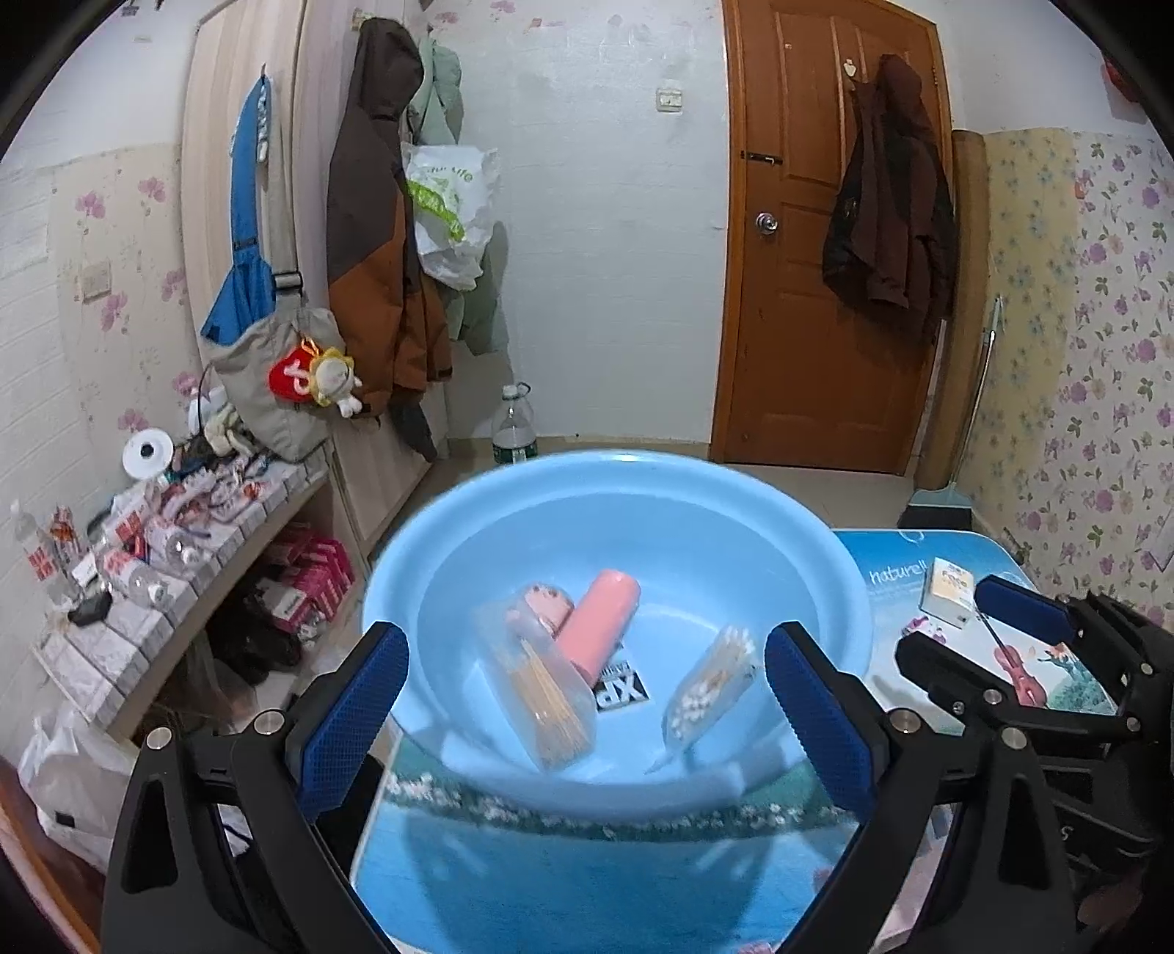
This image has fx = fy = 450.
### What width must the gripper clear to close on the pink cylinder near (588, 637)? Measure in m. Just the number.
0.035

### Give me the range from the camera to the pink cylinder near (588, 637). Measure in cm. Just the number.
26.2

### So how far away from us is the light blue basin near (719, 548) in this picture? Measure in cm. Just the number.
30.1

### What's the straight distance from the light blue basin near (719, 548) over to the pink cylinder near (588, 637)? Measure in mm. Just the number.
110

